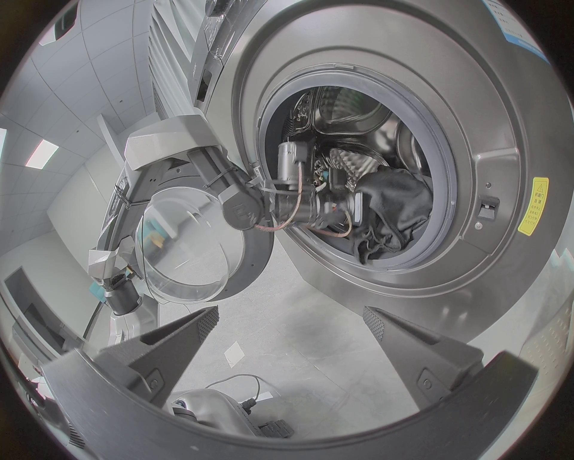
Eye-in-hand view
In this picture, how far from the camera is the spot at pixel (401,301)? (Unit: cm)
24 cm
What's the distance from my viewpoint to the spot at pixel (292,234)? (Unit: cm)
43 cm
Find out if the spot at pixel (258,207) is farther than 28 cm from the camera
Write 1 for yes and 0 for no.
0
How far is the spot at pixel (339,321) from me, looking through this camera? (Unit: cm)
49 cm
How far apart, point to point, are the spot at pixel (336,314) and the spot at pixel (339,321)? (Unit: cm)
3 cm
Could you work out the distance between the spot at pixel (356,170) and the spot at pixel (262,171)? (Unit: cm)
33 cm
